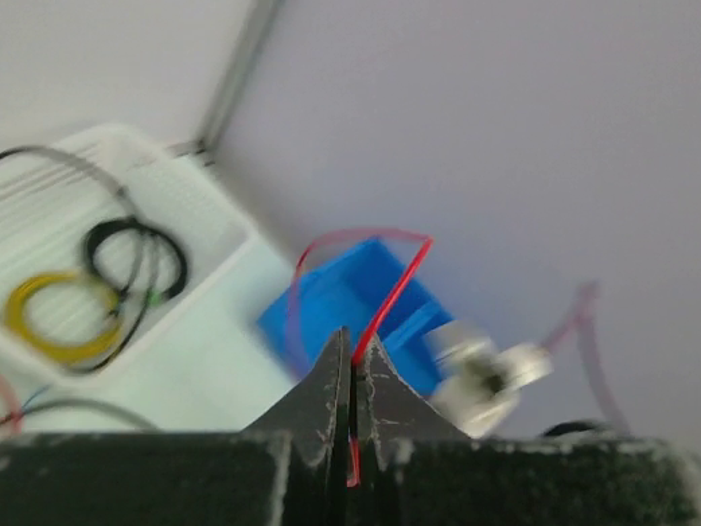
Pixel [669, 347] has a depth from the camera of 68.0 cm.
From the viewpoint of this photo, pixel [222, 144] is 99.6 cm away.
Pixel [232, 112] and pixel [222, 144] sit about 6.9 cm from each other.
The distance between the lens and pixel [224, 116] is 95.6 cm.
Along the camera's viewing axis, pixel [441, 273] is 83.4 cm out.
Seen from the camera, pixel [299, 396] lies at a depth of 9.6 cm.
